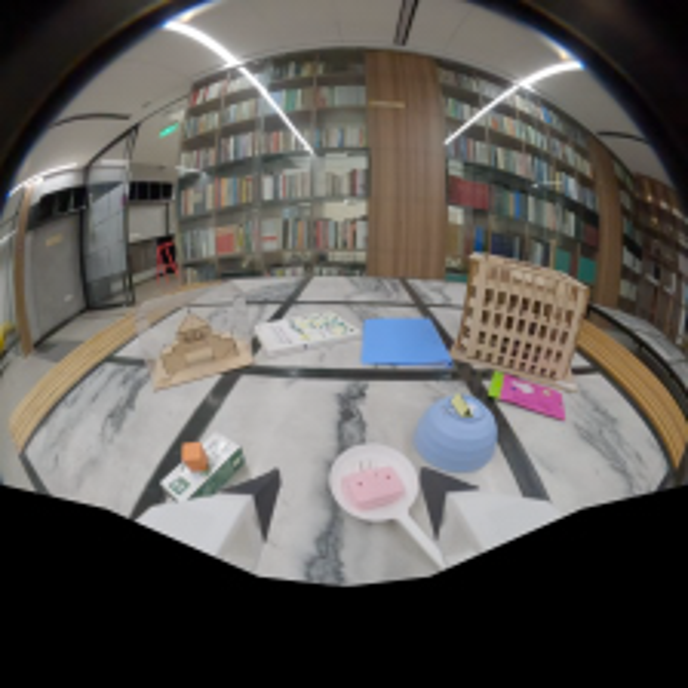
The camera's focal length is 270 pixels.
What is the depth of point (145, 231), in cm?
457.0
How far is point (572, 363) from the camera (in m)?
0.638
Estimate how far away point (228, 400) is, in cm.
51.2
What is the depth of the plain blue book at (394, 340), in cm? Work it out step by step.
Actual size ≈ 22.9 cm
Edge pixels: (363, 340), (440, 340)
Apparent size = 440 - 363 = 77 px
Depth = focal length × actual size / apparent size = 270 × 22.9 / 77 = 80.3 cm
